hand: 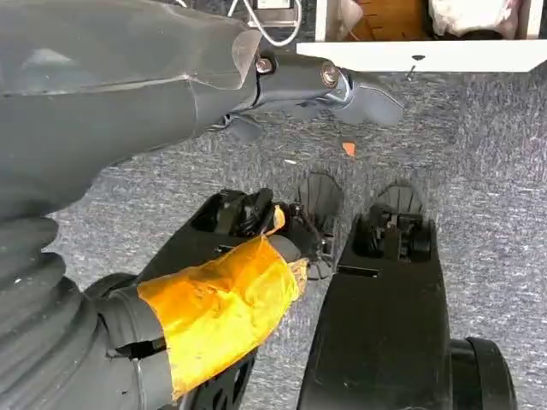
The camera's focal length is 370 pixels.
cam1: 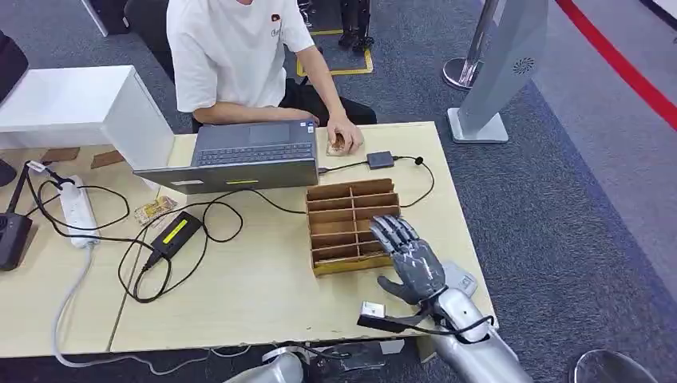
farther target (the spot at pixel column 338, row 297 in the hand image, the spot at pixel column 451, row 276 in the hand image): The spot at pixel column 451, row 276 in the hand image.
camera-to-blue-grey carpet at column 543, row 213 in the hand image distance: 66.3 cm.
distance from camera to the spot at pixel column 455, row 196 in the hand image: 71.6 cm.
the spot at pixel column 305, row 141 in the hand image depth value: 80.5 cm.
